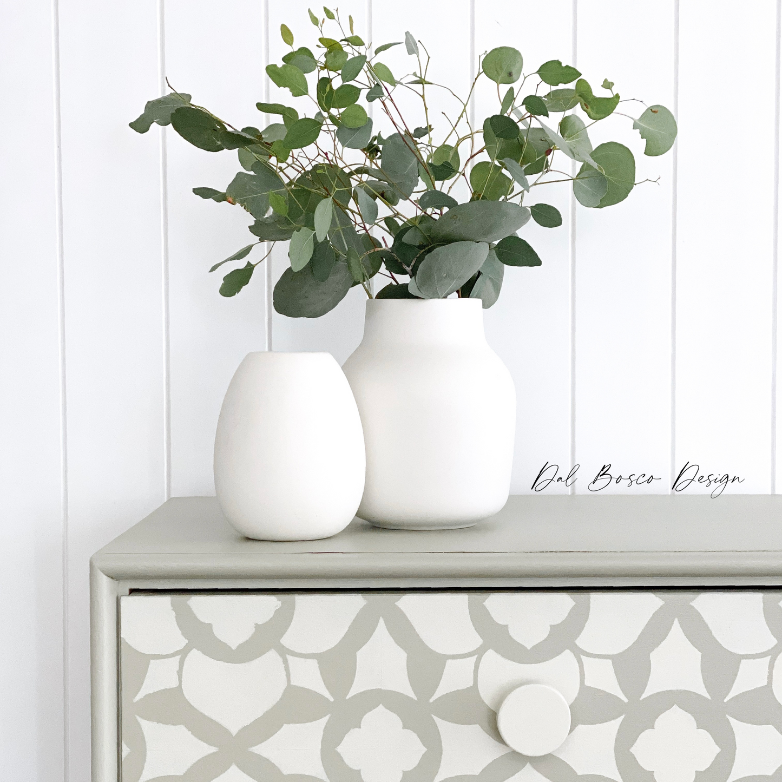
> How wide is the round white drawer knob from the gripper's point of view in mm?
The real width of the round white drawer knob is roughly 52 mm.
> Can you estimate how long the green foliage arrangement is in mm?
At its longest, the green foliage arrangement measures roughly 445 mm.
> The vase neck, length end to end in mm?
The maximum extent of the vase neck is roughly 97 mm.
